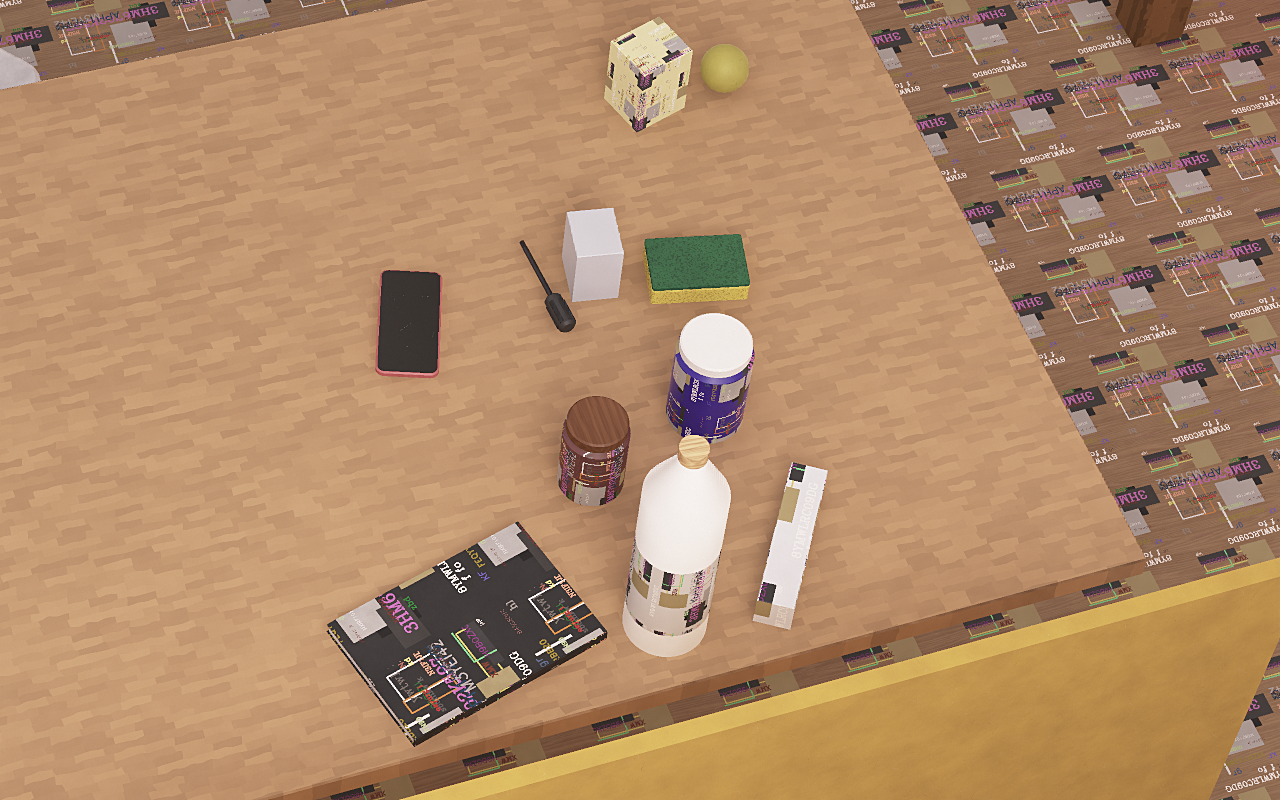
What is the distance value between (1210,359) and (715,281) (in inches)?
56.08

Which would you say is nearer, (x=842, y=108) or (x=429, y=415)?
(x=429, y=415)

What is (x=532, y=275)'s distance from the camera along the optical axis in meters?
3.85

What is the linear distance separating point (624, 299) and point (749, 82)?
36.2cm

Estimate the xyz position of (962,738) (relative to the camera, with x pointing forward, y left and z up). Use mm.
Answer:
(3383, -315, -330)

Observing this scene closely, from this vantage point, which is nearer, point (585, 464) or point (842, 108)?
point (585, 464)

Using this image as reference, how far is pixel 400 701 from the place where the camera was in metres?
3.50

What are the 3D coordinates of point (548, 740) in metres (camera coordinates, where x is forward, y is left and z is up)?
(4.565, 0.121, -0.448)

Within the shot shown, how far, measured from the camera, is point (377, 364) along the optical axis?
375.1 centimetres

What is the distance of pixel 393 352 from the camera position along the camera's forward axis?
12.343 ft

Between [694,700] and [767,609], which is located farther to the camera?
[694,700]

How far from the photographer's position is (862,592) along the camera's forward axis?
364.0 cm

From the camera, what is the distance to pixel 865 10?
17.691 feet

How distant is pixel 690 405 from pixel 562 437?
15.3cm

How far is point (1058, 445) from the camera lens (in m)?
3.78

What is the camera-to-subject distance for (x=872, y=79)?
4070mm

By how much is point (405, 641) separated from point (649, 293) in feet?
1.76
